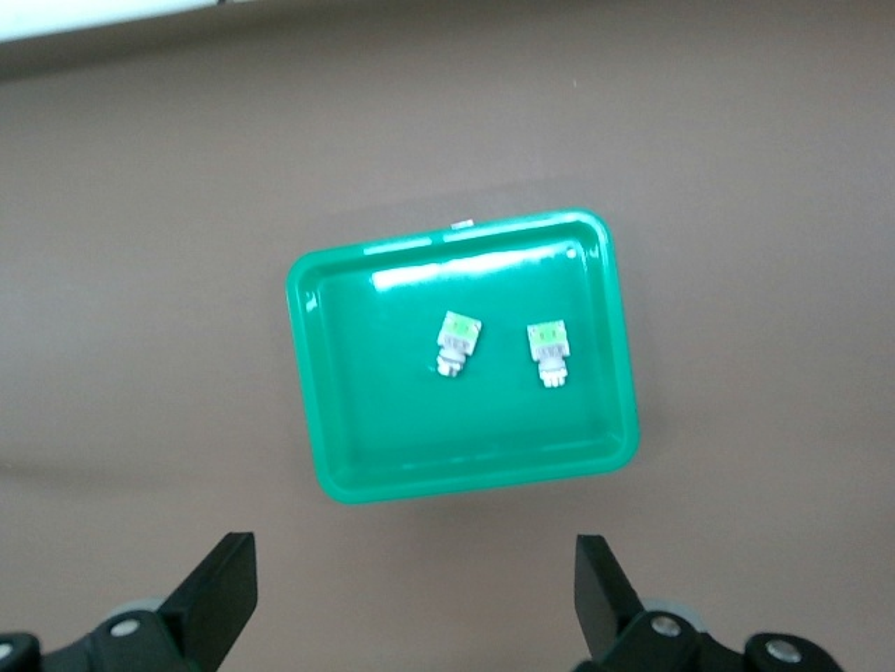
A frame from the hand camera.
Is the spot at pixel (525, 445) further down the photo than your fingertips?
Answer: No.
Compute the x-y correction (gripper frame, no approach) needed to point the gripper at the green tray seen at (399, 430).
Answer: The sideways and vertical offset from the gripper's axis to the green tray seen at (399, 430) is 47 millimetres left and 71 millimetres down.
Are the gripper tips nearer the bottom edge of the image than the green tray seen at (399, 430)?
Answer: Yes.
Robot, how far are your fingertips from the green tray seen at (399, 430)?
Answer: From the end effector fingertips to the green tray seen at (399, 430) it is 428 millimetres.
